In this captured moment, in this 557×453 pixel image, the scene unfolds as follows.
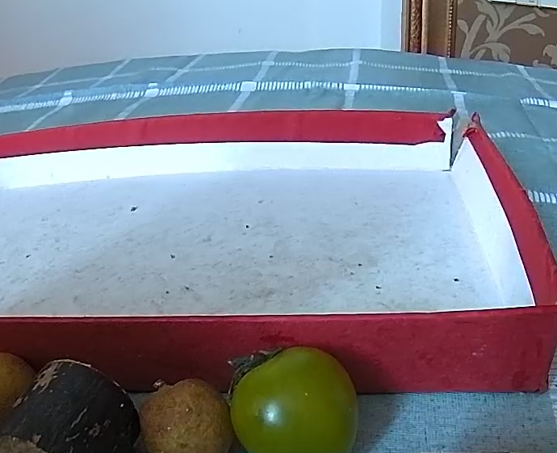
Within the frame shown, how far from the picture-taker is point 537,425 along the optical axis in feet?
0.543

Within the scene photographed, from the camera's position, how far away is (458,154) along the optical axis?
1.070ft

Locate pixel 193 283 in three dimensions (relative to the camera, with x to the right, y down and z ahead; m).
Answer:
(-0.035, 0.023, 0.245)

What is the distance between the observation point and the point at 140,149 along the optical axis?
13.41 inches

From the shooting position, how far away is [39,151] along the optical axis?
0.347 m

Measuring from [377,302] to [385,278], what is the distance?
0.017m

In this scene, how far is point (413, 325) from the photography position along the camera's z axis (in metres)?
0.164

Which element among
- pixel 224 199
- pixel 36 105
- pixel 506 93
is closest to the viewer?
pixel 224 199

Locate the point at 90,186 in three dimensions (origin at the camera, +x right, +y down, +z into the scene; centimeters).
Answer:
(-10.7, -2.6, 33.7)

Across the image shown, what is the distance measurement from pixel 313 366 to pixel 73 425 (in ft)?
0.208

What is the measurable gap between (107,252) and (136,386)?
0.343ft

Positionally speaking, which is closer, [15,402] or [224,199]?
[15,402]

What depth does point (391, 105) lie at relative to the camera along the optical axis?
1.536 ft

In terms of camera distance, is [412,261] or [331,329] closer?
[331,329]

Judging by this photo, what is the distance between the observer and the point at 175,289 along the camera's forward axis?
0.788 feet

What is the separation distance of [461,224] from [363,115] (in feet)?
0.293

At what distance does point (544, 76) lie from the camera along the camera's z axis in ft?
1.922

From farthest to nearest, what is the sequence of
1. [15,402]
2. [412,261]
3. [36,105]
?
[36,105]
[412,261]
[15,402]

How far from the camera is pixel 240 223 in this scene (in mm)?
288

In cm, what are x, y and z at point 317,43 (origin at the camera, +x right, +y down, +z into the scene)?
(5.6, -28.9, 91.8)

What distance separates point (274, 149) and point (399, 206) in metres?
0.081

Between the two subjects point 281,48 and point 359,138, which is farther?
point 281,48
